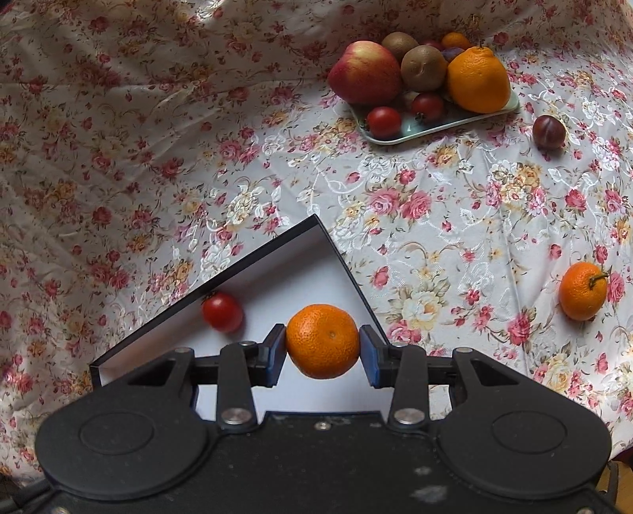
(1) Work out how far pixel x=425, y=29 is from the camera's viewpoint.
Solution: 10.8 inches.
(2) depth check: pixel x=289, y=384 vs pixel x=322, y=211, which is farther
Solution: The farther one is pixel x=322, y=211.
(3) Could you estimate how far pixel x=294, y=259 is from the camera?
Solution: The camera is 10.0 inches from pixel x=294, y=259.
